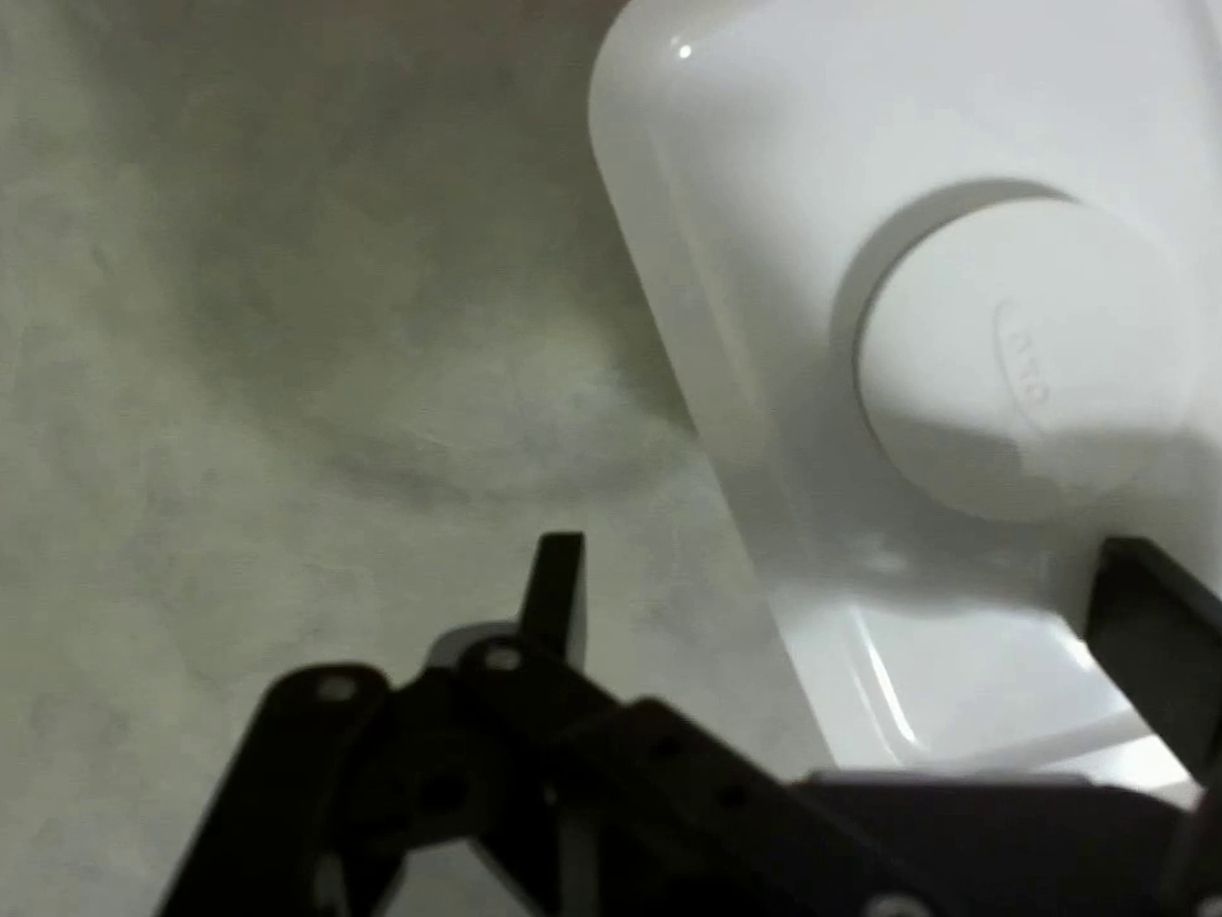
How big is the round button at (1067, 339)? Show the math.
True size ≈ 5.3 cm
Opposite edges: (876, 435), (1180, 283)
Size in pixels = √((1180 − 876)² + (435 − 283)²) = 340 px
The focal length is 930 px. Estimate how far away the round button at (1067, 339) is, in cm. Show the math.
Depth = focal length × true size / size in pixels = 930 × 5.3 / 340 = 14.5 cm
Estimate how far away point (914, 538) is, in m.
0.163
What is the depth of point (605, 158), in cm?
15.8
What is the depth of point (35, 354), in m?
0.362
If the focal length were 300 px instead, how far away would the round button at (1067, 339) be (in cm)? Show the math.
Depth = focal length × true size / size in pixels = 300 × 5.3 / 340 = 4.7 cm
